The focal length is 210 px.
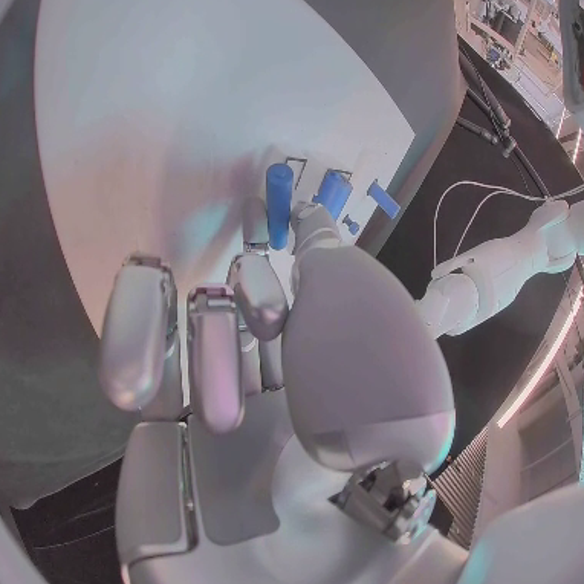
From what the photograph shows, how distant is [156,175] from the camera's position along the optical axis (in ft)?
0.239

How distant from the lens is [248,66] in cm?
6.8

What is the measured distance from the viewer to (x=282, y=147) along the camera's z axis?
11.3 centimetres

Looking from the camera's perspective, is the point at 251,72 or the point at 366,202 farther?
the point at 366,202

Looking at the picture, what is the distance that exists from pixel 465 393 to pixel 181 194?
1230 millimetres

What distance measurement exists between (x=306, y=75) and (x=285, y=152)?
40 mm

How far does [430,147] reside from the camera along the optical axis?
1.226 ft

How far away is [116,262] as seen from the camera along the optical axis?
81mm

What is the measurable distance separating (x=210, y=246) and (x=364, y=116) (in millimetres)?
154

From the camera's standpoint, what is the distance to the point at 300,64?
0.268 feet

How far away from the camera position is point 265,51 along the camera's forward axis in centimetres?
6.7

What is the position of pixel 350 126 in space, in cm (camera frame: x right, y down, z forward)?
(4.9, -10.8, 14.2)

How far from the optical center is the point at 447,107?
0.981ft

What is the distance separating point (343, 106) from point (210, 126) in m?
0.100

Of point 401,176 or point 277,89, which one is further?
point 401,176

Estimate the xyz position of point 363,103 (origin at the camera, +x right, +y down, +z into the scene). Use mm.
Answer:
(59, -122, 133)

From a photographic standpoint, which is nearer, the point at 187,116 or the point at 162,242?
the point at 187,116

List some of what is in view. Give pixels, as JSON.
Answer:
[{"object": "blue cylinder", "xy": [280, 204]}]
